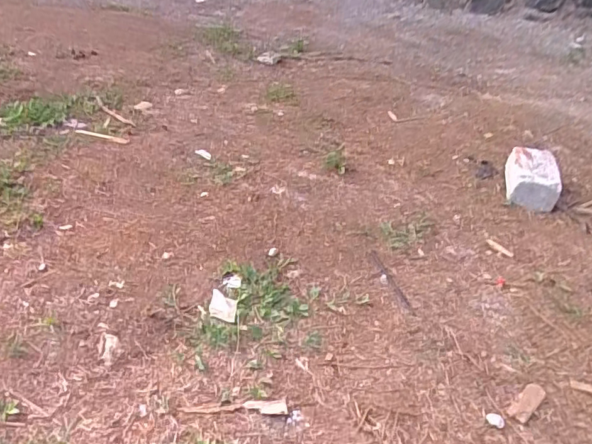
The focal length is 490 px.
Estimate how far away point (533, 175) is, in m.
1.168
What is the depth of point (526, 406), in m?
0.693
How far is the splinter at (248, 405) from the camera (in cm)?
67.1
